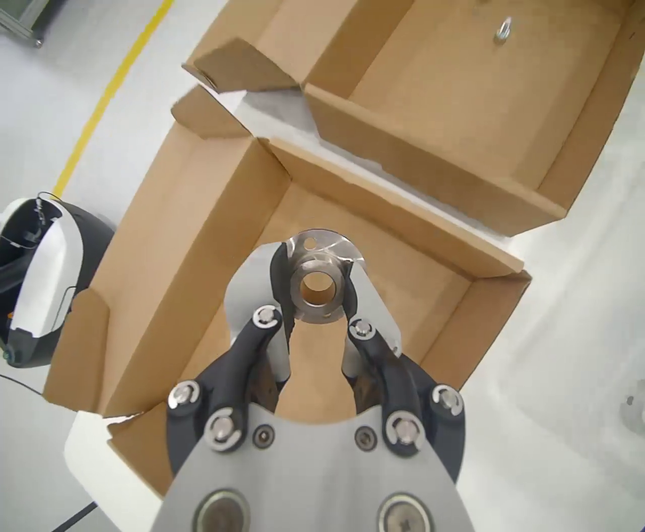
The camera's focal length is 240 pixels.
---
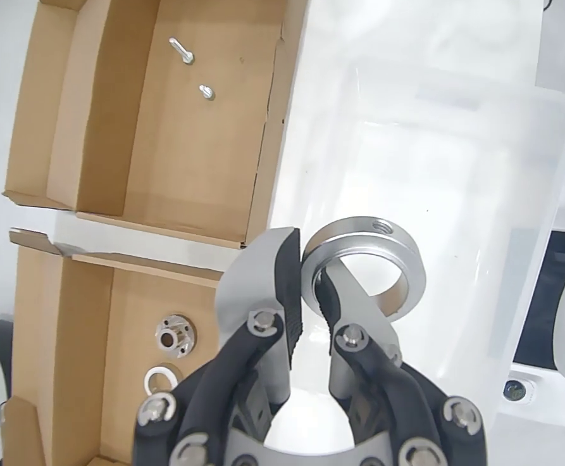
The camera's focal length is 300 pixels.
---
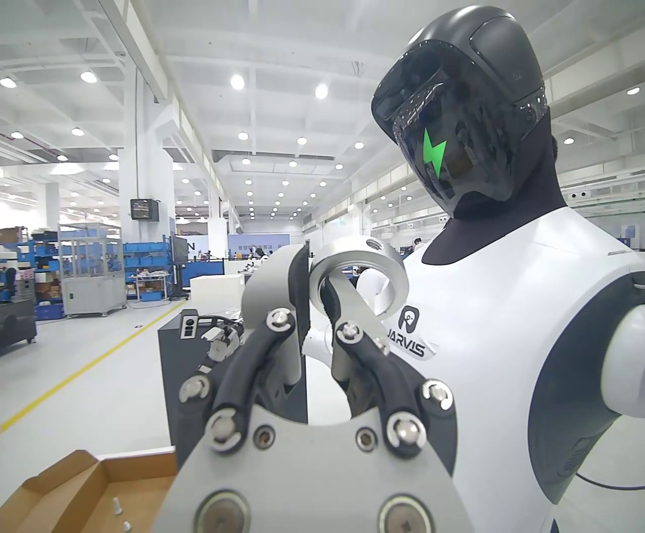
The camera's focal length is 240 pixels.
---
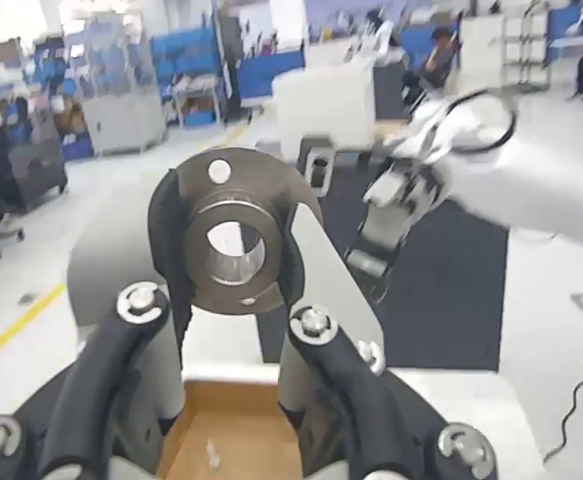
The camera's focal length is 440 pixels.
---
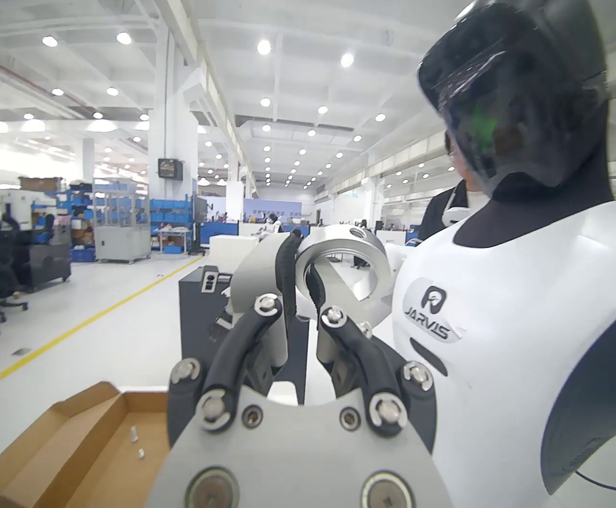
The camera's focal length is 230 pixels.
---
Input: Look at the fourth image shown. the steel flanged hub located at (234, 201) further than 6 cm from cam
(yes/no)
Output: Yes
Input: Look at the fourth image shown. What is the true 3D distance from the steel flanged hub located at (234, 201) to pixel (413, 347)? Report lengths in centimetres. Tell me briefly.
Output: It comes to 139.9 cm.
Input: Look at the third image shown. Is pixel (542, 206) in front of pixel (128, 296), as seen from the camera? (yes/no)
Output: Yes
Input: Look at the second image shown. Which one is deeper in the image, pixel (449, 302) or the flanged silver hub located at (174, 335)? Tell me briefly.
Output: The flanged silver hub located at (174, 335) is further.
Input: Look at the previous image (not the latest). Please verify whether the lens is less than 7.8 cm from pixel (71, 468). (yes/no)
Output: Yes
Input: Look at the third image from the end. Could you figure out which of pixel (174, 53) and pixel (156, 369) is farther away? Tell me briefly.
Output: Pixel (174, 53) is more distant.
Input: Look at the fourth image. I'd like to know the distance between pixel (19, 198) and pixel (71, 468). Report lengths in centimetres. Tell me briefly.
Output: About 480.7 cm.
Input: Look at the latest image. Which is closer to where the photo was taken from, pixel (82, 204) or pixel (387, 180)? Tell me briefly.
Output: Closer: pixel (82, 204)
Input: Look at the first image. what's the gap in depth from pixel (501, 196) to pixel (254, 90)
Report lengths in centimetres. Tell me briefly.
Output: Pixel (254, 90) is farther by 9.9 cm.
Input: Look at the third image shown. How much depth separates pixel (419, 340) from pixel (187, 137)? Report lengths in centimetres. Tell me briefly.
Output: The gap is 534.7 cm.
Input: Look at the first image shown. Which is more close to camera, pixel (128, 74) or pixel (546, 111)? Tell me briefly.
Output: It's pixel (546, 111).
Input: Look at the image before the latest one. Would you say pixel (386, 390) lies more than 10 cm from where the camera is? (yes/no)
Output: No
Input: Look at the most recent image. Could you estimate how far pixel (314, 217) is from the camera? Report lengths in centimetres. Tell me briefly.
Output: 768.1 cm from the camera.
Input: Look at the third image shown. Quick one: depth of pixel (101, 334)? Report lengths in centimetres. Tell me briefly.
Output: Pixel (101, 334) sits about 374.3 cm away.
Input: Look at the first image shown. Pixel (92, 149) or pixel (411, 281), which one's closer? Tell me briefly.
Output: Pixel (411, 281), I think.
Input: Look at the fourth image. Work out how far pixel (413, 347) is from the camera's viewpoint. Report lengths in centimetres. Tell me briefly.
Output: It's roughly 142.2 cm from the lens.
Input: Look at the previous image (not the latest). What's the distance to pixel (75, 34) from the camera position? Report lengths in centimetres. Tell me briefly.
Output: About 571.6 cm from the camera.
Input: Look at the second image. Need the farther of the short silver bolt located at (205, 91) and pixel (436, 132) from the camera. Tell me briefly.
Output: Looks like the short silver bolt located at (205, 91).
